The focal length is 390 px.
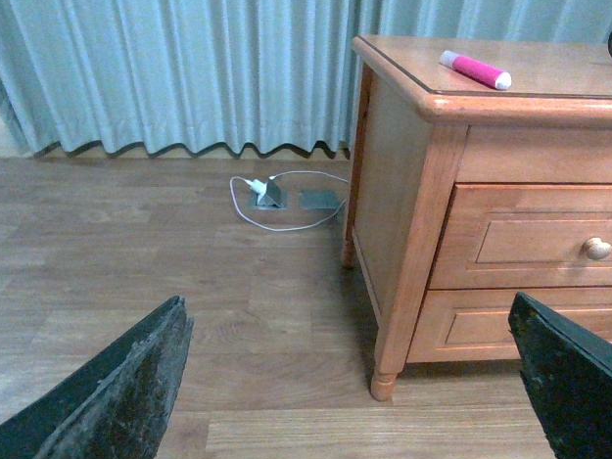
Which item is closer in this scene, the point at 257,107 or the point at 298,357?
the point at 298,357

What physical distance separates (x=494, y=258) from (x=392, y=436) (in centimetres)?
33.3

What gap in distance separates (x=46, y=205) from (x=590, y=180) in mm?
1327

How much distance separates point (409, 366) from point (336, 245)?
1.342 ft

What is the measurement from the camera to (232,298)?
0.870m

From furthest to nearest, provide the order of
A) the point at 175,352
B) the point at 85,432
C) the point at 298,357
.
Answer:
the point at 298,357 > the point at 175,352 > the point at 85,432

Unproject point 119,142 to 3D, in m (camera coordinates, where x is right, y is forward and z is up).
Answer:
(-0.686, 1.439, 0.321)

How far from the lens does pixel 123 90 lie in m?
1.340

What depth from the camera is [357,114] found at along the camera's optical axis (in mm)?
720

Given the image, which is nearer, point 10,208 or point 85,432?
point 85,432

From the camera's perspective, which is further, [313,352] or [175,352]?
[313,352]

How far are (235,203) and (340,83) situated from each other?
57.9 cm

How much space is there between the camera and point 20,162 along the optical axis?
141.8 cm

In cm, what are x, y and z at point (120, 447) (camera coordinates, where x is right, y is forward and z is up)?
(-3.5, 7.3, -4.1)

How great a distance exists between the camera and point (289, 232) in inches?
43.17

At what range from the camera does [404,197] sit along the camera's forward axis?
460mm

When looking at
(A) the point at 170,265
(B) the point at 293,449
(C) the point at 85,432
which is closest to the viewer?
(C) the point at 85,432

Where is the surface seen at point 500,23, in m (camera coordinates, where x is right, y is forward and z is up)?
(0.606, 1.211, 0.640)

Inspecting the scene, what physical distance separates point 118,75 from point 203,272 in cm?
81.7

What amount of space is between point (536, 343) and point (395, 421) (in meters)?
0.620

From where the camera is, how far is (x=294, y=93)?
140.6cm

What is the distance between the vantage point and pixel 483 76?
1.263 feet

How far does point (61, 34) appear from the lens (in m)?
1.223
